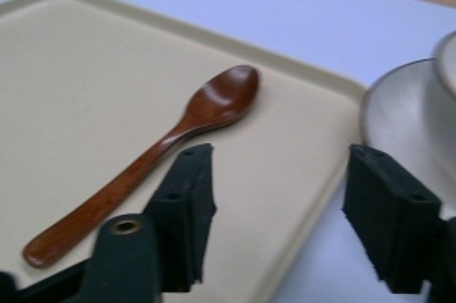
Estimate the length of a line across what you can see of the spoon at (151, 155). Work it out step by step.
True span: about 17.6 cm
Edges: (22, 256), (257, 73)
Span in pixels = sqrt((257 - 22)^2 + (256 - 73)^2) = 298 px
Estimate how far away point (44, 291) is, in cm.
6.4
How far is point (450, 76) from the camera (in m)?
0.16
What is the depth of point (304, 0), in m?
0.38
